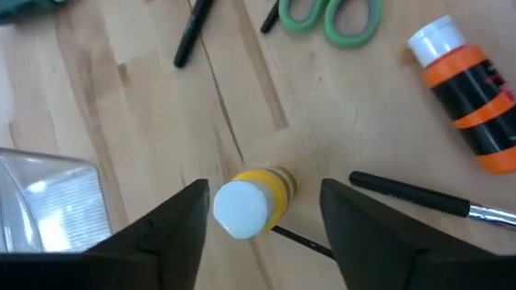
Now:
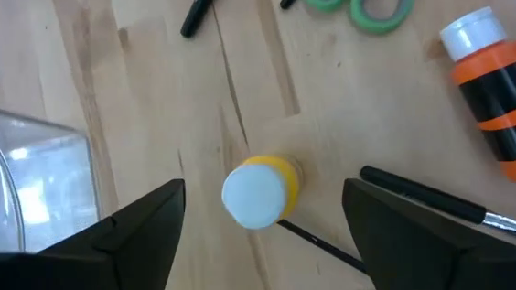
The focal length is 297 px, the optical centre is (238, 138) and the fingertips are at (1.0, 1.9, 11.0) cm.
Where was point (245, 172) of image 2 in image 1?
[231, 188]
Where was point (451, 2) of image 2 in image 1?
[416, 12]
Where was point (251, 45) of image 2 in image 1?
[238, 69]
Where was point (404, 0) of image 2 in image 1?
[373, 15]
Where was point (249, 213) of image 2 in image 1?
[238, 225]
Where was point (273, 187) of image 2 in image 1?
[257, 200]
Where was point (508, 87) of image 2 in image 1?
[473, 87]
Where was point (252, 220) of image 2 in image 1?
[241, 231]
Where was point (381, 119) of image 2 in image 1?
[365, 126]
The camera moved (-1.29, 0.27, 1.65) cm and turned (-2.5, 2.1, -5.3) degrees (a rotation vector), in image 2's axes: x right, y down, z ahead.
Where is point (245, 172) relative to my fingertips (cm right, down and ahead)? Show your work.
In image 1: (231, 188)
Lens distortion: small
With the camera's turn undone = (231, 188) rotated by (2.5, -2.1, 5.3) degrees = (216, 174)
Parallax in x = 216 - 245 = -29 px
Pixels from centre = 216 - 238 = -22 px
Depth = (focal length * move right - pixels from centre * move ahead) / parallax = (297 * (-1.29) - (-22) * 1.65) / (-29) = (-383.13 - (-36.3)) / (-29) = -346.83 / (-29) = 12.0 cm
Right of the camera = (x - centre x) * depth / focal length = (245 - 238) * 12.0 / 297 = 0.3 cm
Down from the camera = (y - centre y) * depth / focal length = (172 - 138) * 12.0 / 297 = 1.4 cm
From the fingertips = (right, down, depth) - fingertips = (0.3, 1.4, 12.0) - (1.0, 1.9, 11.0) = (-0.7, -0.5, 1.0) cm
Would the fingertips close on that exact spot? maybe
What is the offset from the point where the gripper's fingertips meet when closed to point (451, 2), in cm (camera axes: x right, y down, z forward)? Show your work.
In image 1: (416, 12)
Lens distortion: small
With the camera's turn undone = (416, 12) rotated by (2.5, -2.1, 5.3) degrees = (416, 16)
Parallax in x = 416 - 451 = -35 px
Pixels from centre = 416 - 238 = 178 px
Depth = (focal length * move right - pixels from centre * move ahead) / parallax = (297 * (-1.29) - 178 * 1.65) / (-35) = (-383.13 - 293.7) / (-35) = -676.83 / (-35) = 19.3 cm
Right of the camera ≈ 14.0 cm
Down from the camera ≈ -9.0 cm
From the fingertips = (right, down, depth) - fingertips = (14.0, -9.0, 19.3) - (1.0, 1.9, 11.0) = (13.0, -10.9, 8.3) cm
Would the fingertips close on that exact spot? no
